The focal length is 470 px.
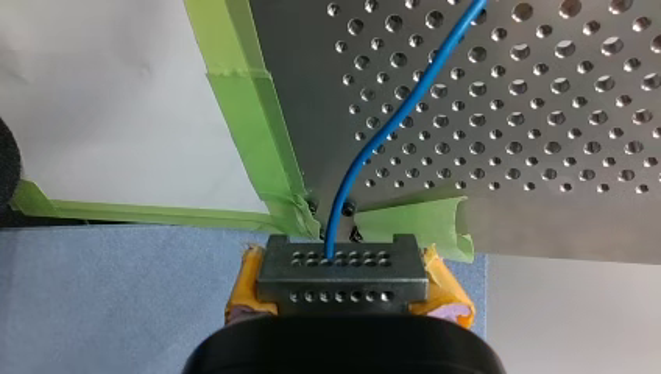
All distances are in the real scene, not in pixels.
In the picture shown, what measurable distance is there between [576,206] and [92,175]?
385 mm

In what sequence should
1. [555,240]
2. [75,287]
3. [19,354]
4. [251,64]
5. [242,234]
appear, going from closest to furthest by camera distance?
[251,64]
[555,240]
[242,234]
[75,287]
[19,354]

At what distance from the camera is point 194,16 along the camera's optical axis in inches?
10.65

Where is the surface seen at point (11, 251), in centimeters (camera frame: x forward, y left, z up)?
(49.9, 34.1, -5.5)

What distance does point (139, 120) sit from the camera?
1.143 ft

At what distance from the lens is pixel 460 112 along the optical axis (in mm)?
269

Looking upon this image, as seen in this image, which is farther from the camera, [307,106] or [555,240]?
[555,240]

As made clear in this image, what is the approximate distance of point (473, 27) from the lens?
0.23 meters

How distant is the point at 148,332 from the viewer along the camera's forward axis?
1.728 ft

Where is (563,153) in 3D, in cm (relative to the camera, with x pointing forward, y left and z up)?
(27.0, -13.2, 2.7)

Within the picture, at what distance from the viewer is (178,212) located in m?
0.43

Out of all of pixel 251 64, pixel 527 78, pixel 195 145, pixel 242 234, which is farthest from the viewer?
pixel 242 234

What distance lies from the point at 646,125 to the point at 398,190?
147 millimetres

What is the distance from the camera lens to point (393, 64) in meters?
0.26

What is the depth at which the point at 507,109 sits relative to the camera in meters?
0.26

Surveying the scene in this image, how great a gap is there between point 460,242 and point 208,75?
208mm

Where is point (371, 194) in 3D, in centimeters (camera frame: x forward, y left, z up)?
(33.5, -2.8, 0.4)

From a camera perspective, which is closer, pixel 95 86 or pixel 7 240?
pixel 95 86

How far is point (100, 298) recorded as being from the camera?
20.09 inches

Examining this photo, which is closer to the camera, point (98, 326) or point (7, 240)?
point (7, 240)

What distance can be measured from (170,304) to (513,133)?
1.280 ft

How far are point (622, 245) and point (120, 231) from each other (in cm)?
42.5

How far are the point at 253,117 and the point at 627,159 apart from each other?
0.739 feet
